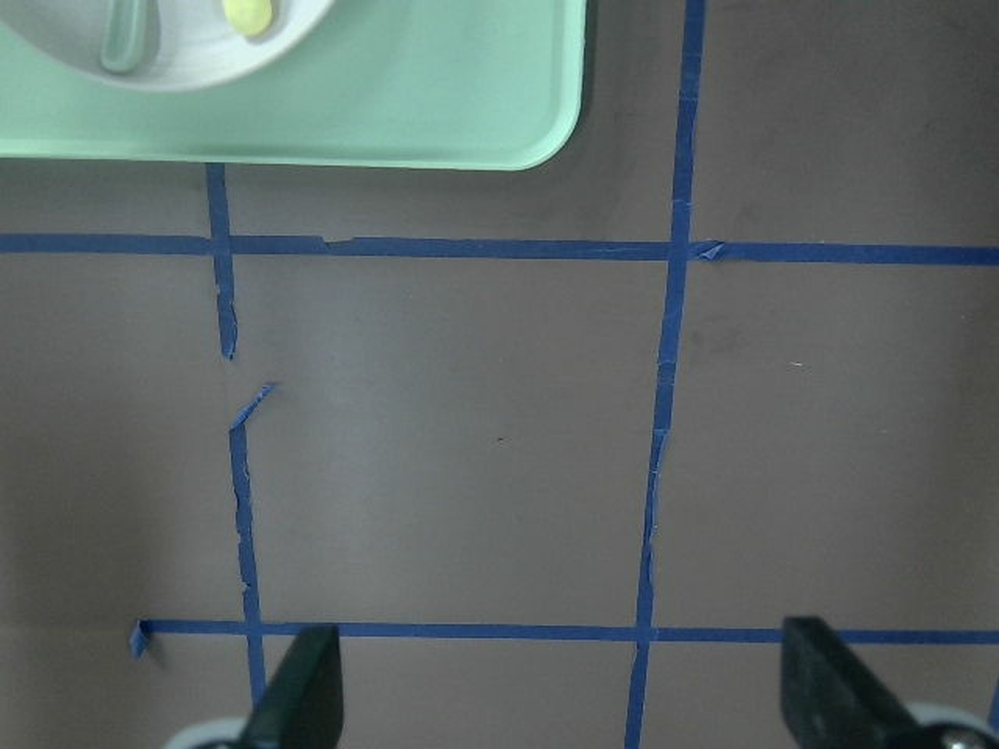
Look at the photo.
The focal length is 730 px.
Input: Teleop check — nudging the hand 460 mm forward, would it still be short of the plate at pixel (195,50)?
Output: no
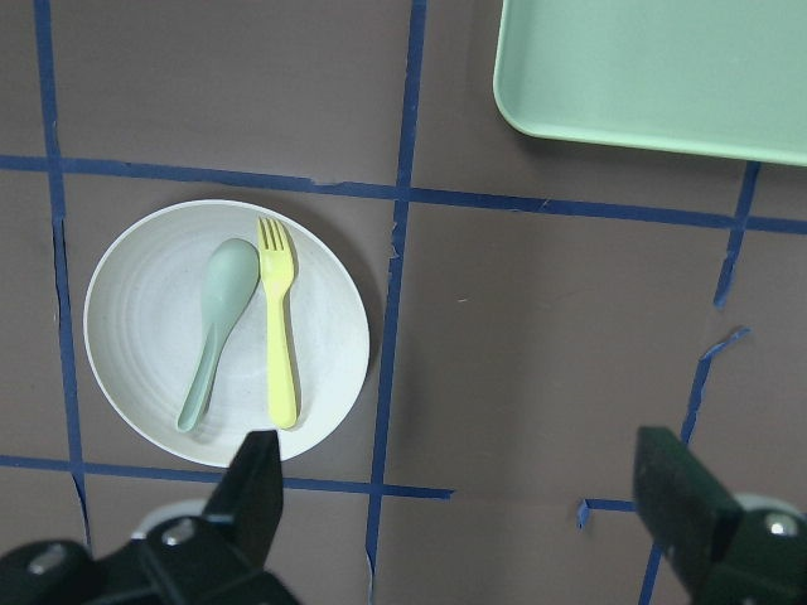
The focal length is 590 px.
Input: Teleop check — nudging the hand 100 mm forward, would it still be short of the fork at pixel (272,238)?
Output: yes
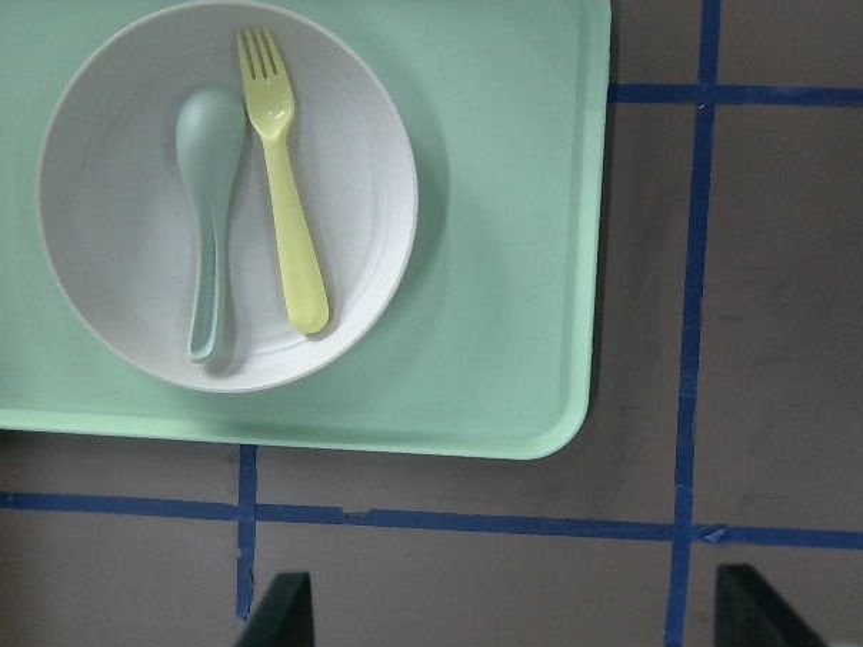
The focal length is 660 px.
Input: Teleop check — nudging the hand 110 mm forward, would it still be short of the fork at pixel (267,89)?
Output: yes
